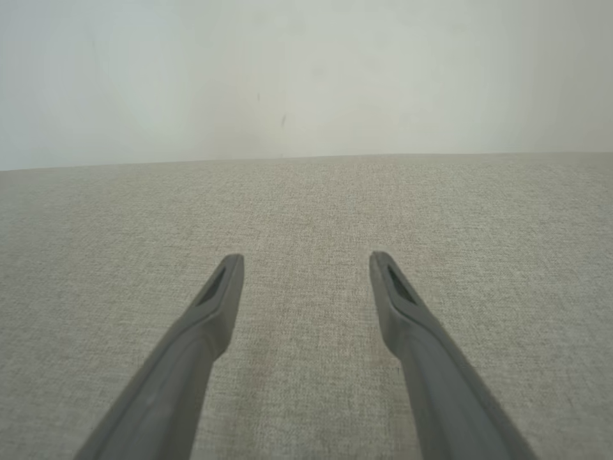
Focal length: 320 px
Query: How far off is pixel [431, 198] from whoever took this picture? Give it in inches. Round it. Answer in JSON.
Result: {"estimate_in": 9}
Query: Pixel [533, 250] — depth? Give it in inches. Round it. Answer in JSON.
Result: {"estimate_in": 7}
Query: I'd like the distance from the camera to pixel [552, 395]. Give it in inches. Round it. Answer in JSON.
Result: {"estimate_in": 4}
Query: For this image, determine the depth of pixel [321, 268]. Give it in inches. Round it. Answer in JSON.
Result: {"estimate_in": 7}
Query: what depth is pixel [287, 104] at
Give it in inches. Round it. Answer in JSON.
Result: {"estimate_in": 18}
